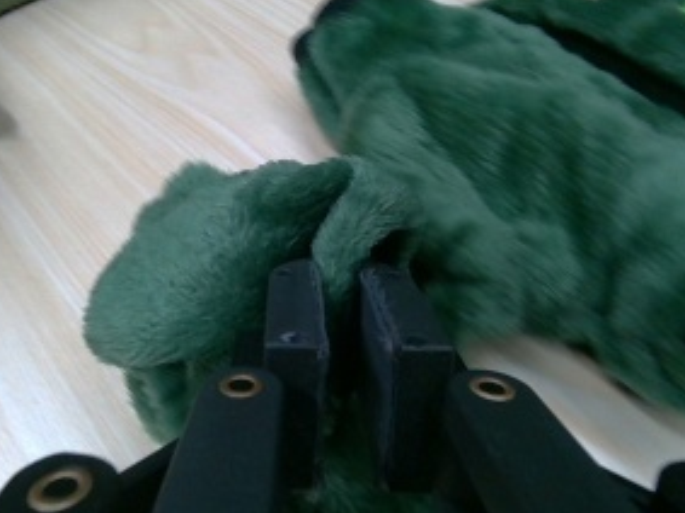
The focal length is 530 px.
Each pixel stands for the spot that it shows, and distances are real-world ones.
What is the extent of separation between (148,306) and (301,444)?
1.46 inches

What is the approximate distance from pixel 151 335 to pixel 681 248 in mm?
113

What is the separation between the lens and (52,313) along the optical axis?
0.165 meters

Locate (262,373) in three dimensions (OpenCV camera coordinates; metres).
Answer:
(-0.011, 0.016, 0.070)

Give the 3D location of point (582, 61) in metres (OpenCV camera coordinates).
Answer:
(0.080, -0.066, 0.188)

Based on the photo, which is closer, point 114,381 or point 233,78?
point 114,381

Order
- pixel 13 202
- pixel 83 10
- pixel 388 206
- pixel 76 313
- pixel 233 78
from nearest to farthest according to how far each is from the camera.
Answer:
pixel 388 206, pixel 76 313, pixel 13 202, pixel 233 78, pixel 83 10

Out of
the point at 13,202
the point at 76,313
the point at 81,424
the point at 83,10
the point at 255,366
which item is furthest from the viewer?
the point at 83,10

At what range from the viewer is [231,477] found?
5.2 centimetres

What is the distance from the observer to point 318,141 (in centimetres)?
21.0

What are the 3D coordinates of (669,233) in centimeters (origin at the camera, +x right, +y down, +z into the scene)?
(7.2, -0.5, 12.5)

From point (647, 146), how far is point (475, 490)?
0.115 m

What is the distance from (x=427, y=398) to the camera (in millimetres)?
74

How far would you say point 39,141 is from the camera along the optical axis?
21.3cm

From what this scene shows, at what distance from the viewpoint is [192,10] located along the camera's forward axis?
0.266m

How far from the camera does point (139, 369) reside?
0.303ft

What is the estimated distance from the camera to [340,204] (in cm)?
10.2

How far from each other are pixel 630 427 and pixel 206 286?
121mm

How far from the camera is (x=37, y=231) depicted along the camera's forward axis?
185mm

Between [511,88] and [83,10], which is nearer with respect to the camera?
[511,88]

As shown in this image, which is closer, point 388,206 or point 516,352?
point 388,206

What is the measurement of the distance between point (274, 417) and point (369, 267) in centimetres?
4.3

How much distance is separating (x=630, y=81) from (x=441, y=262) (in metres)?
0.108
